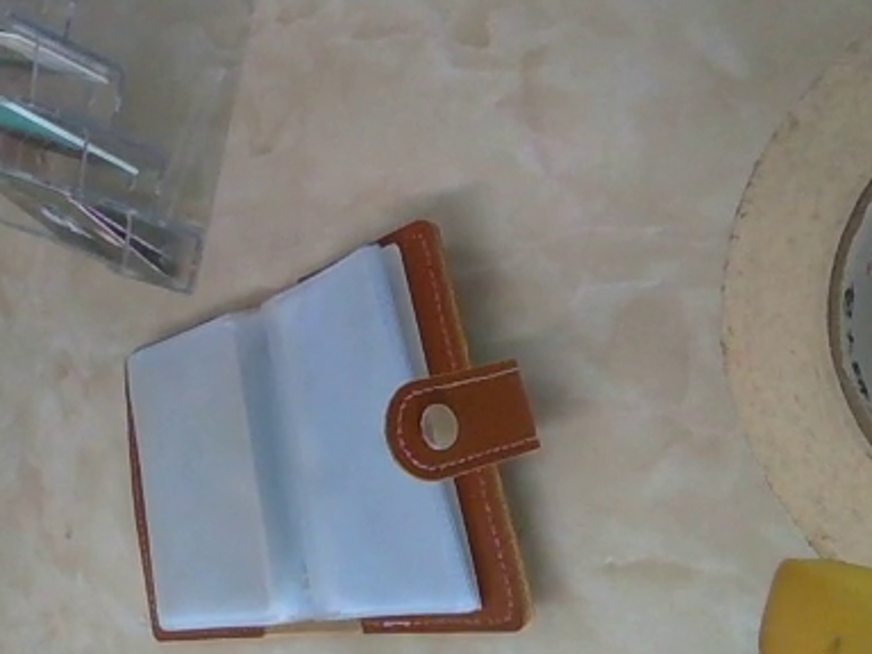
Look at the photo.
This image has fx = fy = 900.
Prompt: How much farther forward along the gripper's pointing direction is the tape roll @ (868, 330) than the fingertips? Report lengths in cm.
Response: Around 7.1 cm forward.

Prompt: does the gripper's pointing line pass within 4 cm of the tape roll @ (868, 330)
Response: no

